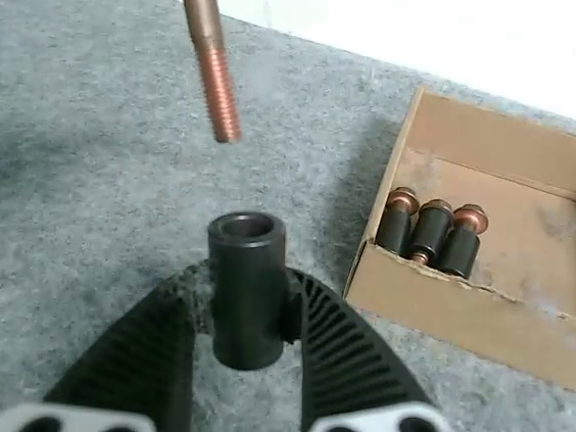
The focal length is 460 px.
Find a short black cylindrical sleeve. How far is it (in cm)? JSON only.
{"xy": [246, 248], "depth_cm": 10.0}
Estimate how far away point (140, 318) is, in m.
0.10
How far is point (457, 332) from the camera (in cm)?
21.1
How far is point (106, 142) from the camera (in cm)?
31.0
